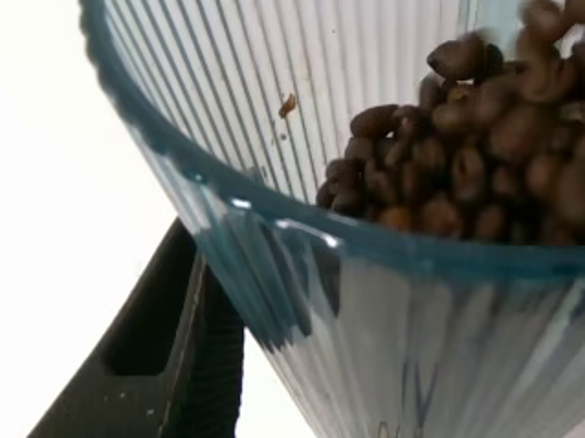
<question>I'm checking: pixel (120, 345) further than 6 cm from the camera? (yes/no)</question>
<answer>yes</answer>
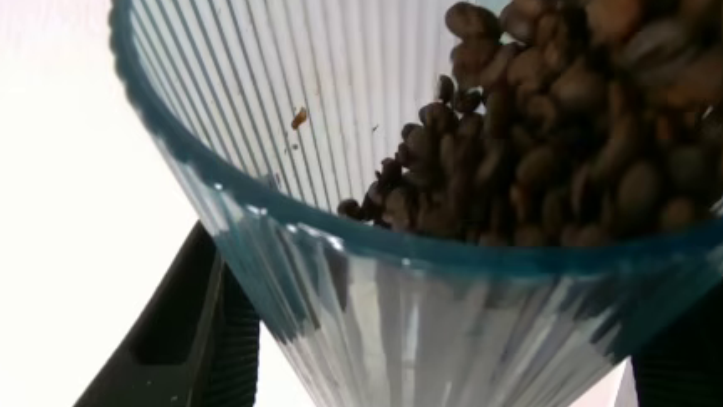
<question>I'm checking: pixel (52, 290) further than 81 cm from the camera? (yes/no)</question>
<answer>no</answer>
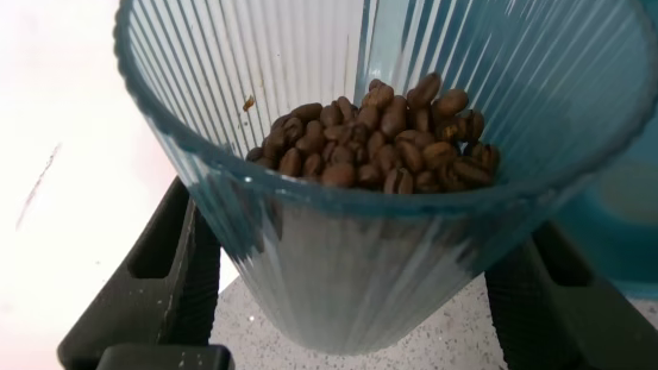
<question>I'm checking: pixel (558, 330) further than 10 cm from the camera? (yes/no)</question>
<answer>no</answer>
